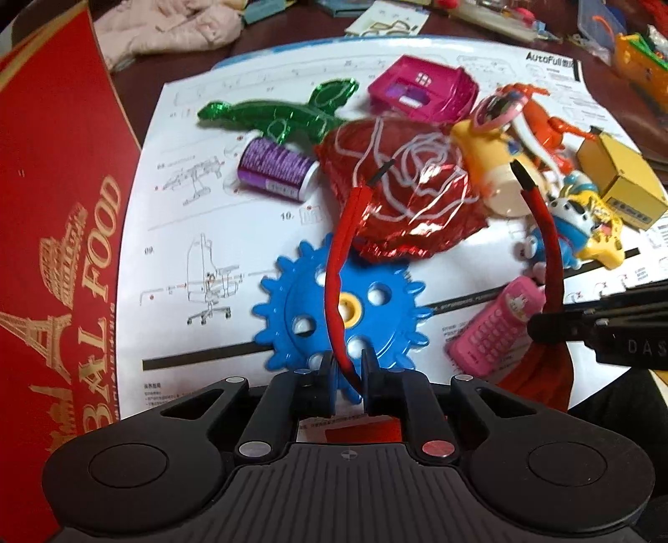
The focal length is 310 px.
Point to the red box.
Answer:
(54, 234)

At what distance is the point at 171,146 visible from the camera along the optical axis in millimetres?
288

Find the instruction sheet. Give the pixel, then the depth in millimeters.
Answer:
[217, 234], 246 millimeters

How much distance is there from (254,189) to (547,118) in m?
0.322

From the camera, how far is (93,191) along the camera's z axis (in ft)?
0.610

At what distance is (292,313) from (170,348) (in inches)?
4.04

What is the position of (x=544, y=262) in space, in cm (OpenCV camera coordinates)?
(16.6, -1.8, 22.5)

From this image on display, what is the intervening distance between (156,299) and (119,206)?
0.348 ft

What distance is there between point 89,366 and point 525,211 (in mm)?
378

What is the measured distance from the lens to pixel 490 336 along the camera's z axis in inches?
8.09

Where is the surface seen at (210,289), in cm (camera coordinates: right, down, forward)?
(-10.6, 0.4, 22.8)

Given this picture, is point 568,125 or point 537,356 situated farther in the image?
point 568,125

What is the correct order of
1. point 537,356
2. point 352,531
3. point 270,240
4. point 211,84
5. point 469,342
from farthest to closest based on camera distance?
1. point 211,84
2. point 270,240
3. point 469,342
4. point 537,356
5. point 352,531

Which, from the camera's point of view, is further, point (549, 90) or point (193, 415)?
point (549, 90)

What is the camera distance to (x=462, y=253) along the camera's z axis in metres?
0.243

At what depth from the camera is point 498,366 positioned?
0.666 ft

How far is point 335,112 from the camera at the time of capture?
306 mm

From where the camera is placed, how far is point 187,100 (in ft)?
1.058

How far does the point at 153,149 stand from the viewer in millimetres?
287
